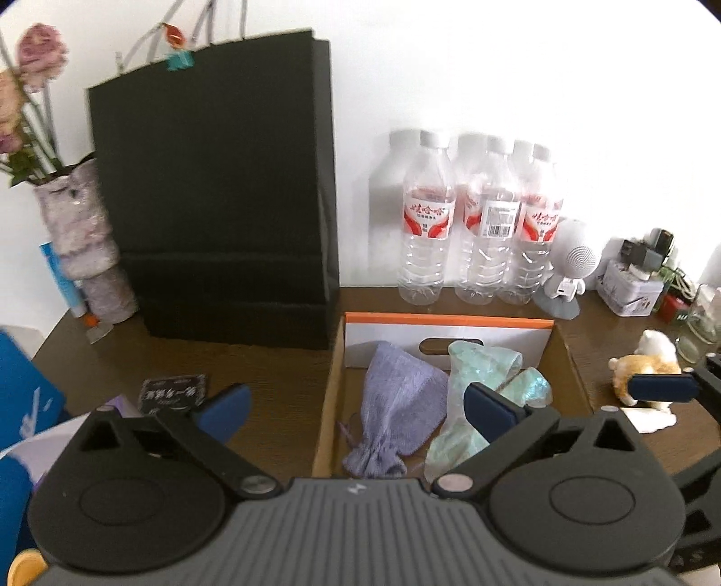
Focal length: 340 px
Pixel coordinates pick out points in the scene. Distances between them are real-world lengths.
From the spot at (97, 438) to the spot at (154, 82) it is 30.0 cm.
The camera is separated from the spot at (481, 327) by 32.6 cm.
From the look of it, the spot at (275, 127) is 23.9 cm from the camera.
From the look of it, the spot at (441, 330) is 33.1 cm from the camera.
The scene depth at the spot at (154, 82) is 21.3 cm.
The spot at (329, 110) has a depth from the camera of 30.8 cm.
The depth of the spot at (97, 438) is 6.7 cm.
